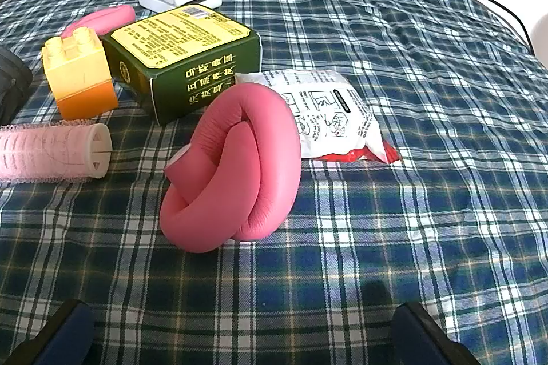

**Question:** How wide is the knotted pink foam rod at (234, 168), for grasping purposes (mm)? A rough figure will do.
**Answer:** 41 mm.

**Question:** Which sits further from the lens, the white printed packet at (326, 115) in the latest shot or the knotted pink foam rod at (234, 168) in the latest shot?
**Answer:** The white printed packet.

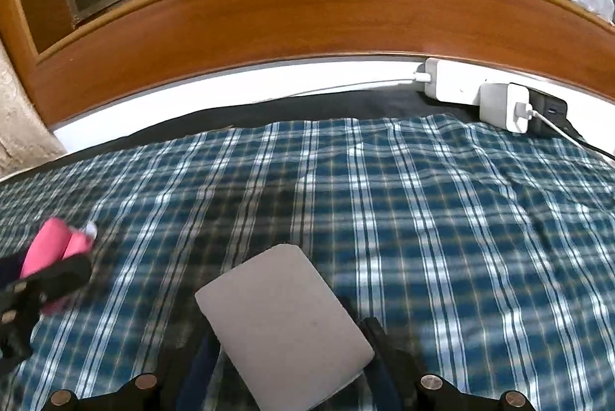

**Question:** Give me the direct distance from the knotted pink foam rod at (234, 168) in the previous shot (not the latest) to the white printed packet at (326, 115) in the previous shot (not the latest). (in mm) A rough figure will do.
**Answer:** 49 mm.

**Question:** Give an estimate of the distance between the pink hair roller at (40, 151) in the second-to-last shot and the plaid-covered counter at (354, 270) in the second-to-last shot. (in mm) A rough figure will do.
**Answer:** 134 mm.

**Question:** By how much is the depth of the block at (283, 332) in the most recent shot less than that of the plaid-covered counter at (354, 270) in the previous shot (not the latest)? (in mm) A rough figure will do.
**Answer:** 24 mm.

